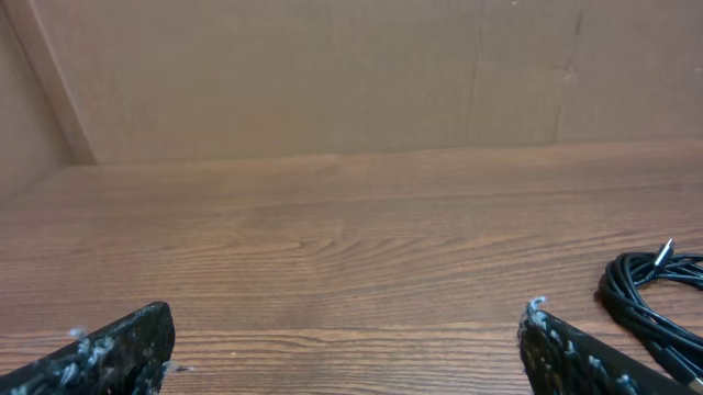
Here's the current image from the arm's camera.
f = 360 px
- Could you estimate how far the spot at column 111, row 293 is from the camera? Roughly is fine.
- 36 centimeters
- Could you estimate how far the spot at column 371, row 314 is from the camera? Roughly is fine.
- 31 centimeters
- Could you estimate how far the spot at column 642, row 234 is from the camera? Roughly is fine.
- 38 centimeters
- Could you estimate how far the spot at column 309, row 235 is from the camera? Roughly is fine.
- 42 centimeters
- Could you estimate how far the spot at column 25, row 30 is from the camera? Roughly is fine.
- 55 centimeters
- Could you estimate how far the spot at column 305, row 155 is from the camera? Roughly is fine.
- 63 centimeters
